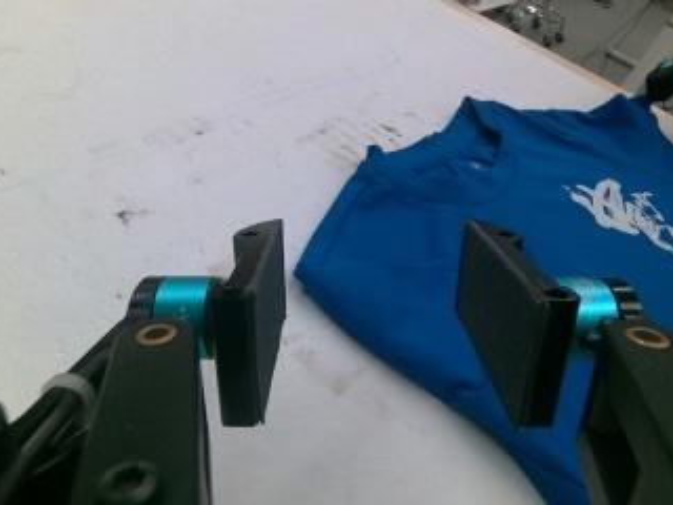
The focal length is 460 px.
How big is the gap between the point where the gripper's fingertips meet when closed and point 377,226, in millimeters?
125

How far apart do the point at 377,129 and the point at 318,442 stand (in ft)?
0.701

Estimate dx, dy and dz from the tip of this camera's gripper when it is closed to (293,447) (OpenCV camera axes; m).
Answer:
(-0.023, 0.063, 0.040)

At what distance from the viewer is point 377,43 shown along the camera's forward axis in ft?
1.354

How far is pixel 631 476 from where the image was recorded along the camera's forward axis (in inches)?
2.71

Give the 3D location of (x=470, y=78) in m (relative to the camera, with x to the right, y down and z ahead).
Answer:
(0.119, -0.155, 0.407)

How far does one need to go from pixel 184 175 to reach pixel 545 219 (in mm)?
209

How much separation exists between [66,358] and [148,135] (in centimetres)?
13.4

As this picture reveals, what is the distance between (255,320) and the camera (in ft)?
0.261

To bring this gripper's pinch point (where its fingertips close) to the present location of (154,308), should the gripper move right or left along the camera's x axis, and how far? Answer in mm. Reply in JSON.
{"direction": "left", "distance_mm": 41}

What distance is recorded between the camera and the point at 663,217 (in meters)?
0.314

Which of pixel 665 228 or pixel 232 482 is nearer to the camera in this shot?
pixel 232 482

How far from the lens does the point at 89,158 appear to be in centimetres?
22.0

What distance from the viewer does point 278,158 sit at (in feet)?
0.844

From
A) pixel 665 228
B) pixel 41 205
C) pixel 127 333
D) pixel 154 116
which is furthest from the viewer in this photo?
pixel 665 228

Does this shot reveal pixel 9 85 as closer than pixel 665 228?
Yes

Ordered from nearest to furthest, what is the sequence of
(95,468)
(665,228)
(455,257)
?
(95,468)
(455,257)
(665,228)

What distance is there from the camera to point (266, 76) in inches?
12.56

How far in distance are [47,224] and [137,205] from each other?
3.7cm

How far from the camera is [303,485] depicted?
0.474ft

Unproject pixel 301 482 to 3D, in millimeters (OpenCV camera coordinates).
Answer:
(-11, 73, 145)

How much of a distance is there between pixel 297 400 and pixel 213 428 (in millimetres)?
30

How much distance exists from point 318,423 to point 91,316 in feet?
0.298

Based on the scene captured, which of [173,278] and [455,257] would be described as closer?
[173,278]

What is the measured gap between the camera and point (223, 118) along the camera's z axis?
271 mm

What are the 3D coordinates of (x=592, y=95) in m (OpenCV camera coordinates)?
(0.258, -0.158, 0.460)

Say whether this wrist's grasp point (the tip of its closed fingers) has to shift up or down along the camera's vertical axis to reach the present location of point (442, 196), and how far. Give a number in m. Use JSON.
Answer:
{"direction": "up", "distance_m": 0.034}
